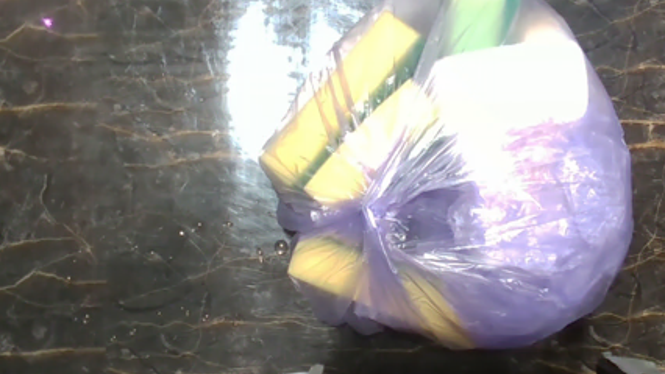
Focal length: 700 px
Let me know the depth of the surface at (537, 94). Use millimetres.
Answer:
310 millimetres
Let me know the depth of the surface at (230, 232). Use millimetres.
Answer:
425 millimetres
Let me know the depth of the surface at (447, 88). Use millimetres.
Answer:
312 millimetres
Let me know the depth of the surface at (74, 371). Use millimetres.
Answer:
424 millimetres
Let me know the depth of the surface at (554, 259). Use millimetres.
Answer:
302 millimetres
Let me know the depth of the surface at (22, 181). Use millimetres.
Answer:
426 millimetres
